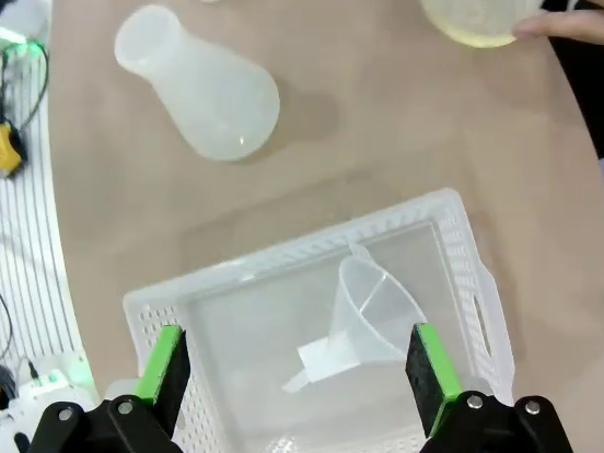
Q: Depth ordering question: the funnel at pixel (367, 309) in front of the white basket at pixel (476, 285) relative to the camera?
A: no
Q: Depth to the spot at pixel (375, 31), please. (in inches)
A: 14.1 inches
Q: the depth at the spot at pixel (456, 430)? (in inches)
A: 3.2 inches
